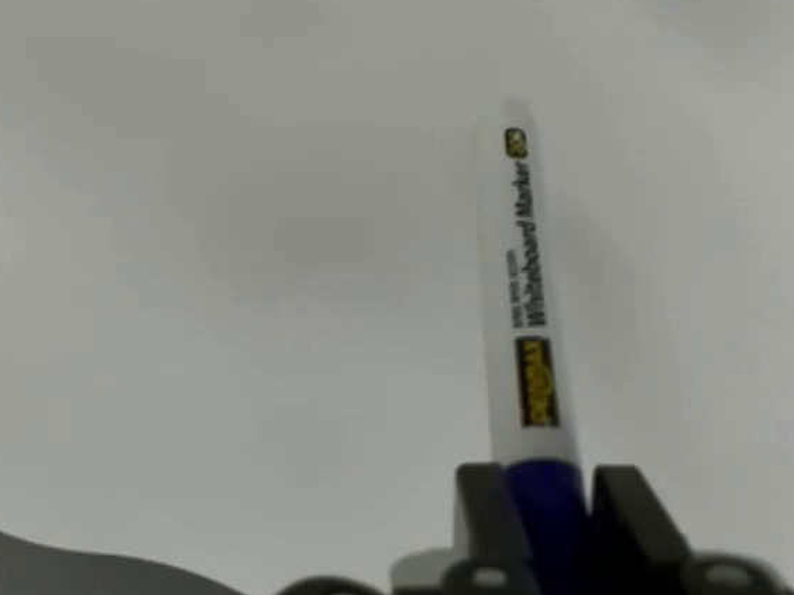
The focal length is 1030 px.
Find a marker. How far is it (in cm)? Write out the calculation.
Position in the image: (523, 340)
Opposite edges: (489, 404), (566, 393)
Apparent size = √((566 − 489)² + (404 − 393)²) = 78 px
True size ≈ 1.3 cm
Depth = focal length × true size ÷ apparent size = 1030 × 1.3 ÷ 78 = 17.2 cm
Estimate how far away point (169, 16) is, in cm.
28.2
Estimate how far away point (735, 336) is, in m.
0.311
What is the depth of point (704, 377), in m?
0.319
